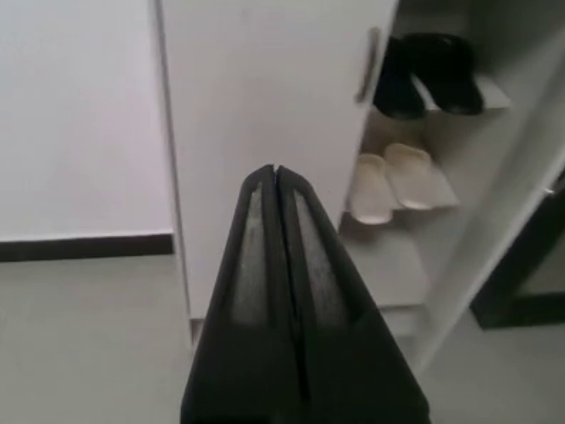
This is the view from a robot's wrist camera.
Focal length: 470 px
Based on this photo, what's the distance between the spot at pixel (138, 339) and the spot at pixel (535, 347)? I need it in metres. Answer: 0.895 metres.
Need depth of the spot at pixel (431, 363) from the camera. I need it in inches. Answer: 41.9 inches.
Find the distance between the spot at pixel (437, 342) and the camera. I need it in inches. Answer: 39.7 inches.
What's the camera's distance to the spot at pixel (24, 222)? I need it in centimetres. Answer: 99.9 centimetres.
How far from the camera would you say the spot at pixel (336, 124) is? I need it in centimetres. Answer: 59.6 centimetres.
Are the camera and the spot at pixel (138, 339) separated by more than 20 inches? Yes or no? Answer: Yes.
